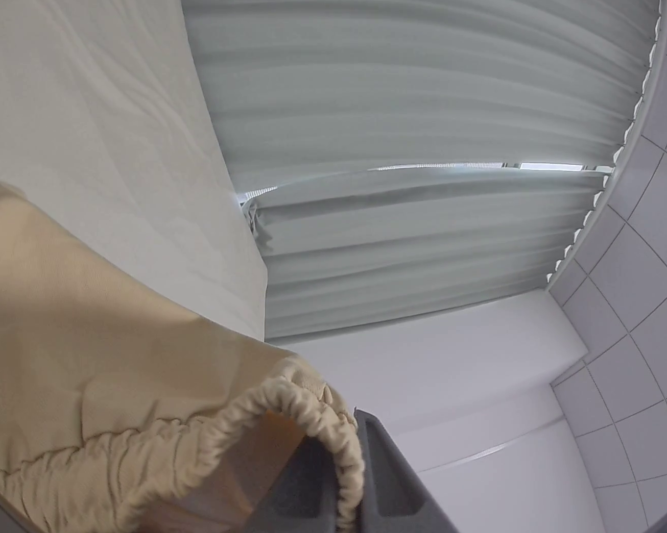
How far are point 506,384 and point 532,270 from each other in m? Just the number.
1.03
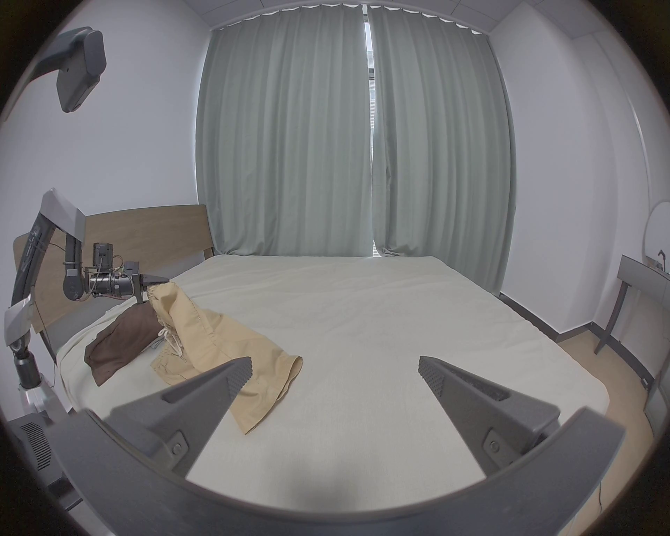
How far are point 320,188 and point 284,177 from each other in m? Just the number.
0.29
